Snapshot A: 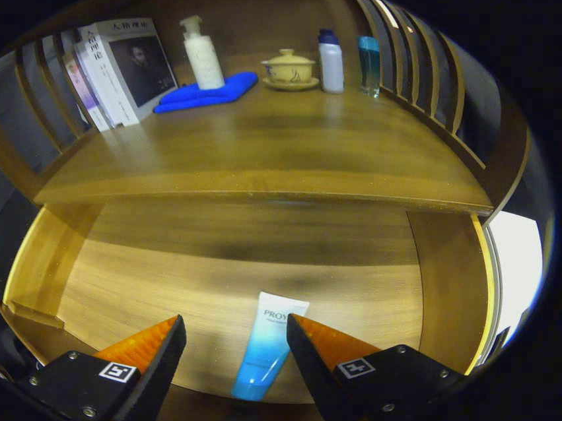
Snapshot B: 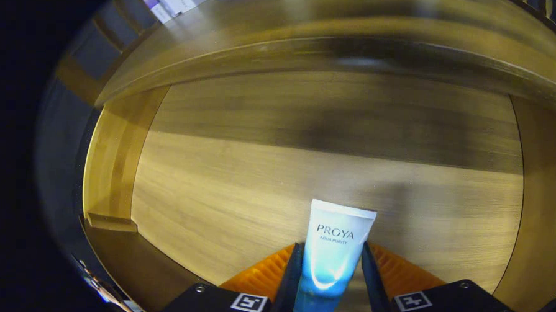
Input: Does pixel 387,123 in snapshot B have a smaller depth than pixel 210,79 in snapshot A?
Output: Yep.
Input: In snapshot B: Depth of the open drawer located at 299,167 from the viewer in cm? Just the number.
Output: 16.8
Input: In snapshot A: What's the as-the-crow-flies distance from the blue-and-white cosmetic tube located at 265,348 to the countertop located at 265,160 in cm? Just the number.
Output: 17.5
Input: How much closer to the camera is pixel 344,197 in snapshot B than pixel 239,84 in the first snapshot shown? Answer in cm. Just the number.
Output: 12.8
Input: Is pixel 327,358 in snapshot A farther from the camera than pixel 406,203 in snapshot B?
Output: Nope.
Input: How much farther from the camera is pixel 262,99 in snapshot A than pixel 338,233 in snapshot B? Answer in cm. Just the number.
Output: 13.5
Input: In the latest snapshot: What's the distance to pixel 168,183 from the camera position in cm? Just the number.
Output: 23.1
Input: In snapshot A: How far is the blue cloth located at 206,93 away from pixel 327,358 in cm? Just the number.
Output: 34.1
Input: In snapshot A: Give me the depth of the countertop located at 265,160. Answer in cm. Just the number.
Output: 15.4
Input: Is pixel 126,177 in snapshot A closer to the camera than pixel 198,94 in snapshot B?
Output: Yep.
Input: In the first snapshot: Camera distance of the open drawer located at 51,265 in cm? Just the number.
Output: 15.8
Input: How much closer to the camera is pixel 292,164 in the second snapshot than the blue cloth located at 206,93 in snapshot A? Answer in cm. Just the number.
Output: 7.8
